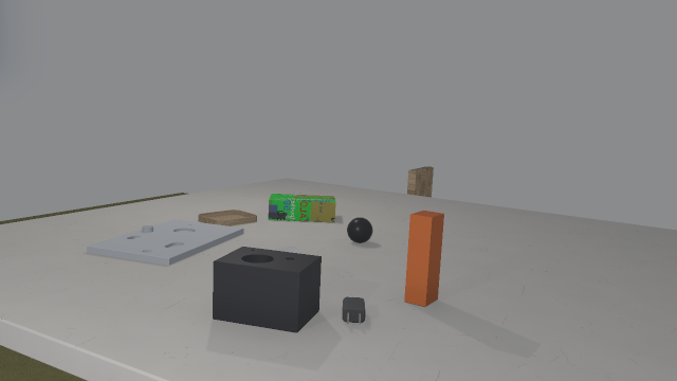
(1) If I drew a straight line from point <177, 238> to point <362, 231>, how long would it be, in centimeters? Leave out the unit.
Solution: 29.2
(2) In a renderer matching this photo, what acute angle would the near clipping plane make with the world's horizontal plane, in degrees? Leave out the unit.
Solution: 81
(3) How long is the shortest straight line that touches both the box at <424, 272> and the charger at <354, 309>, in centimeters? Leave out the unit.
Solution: 6.4
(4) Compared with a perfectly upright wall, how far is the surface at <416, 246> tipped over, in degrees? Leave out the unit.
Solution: 0
